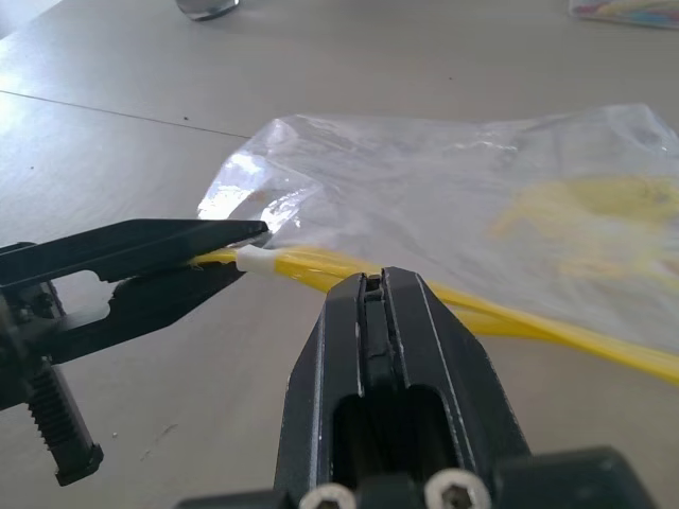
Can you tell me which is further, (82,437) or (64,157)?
(64,157)

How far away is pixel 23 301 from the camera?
0.416 ft

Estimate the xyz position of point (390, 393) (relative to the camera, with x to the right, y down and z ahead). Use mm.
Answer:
(8, 21, 62)

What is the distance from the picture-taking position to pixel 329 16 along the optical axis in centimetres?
39.4

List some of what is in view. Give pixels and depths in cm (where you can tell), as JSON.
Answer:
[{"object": "worktop", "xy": [128, 64], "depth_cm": 40.2}, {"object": "clear plastic bag", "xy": [467, 203]}]

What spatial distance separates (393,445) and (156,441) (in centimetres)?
14.9

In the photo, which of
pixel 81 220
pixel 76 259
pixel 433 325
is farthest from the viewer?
pixel 81 220

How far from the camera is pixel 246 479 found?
0.159m

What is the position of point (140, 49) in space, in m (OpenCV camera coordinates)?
(-0.201, -0.207, 0.419)

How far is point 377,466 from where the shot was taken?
5.9 centimetres

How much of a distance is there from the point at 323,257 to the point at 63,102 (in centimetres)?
38.0

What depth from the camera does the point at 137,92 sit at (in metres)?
0.364

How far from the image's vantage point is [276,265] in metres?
0.127

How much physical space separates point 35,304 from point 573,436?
188 millimetres

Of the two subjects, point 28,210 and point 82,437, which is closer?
point 82,437

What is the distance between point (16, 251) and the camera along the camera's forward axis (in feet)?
0.406

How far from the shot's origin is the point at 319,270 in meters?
0.125

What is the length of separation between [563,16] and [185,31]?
0.355 metres
